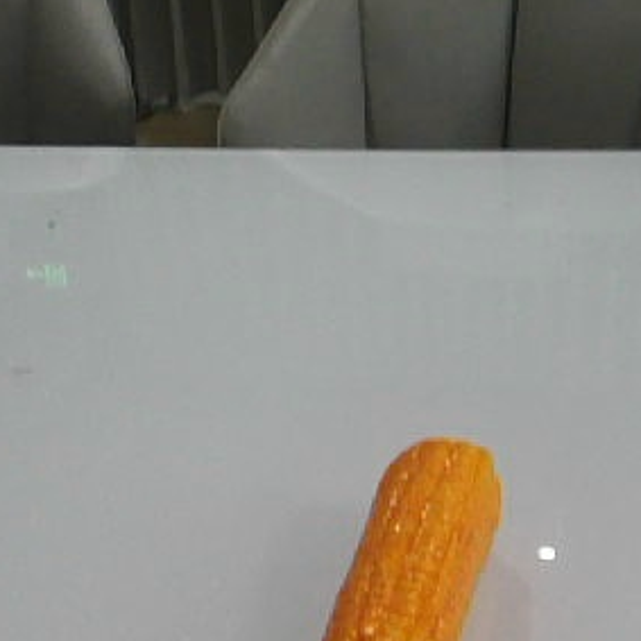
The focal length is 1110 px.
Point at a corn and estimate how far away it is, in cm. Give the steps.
Location: (404, 601)
Edge pixels: (353, 564), (469, 602)
Size in pixels = sqrt((469 - 353)**2 + (602 - 564)**2) = 122 px
Physical size ~ 3.9 cm
Depth = focal length * physical size / size in pixels = 1110 * 3.9 / 122 = 35.5 cm
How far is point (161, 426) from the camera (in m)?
0.509
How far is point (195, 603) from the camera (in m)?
0.397
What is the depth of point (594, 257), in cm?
67.7
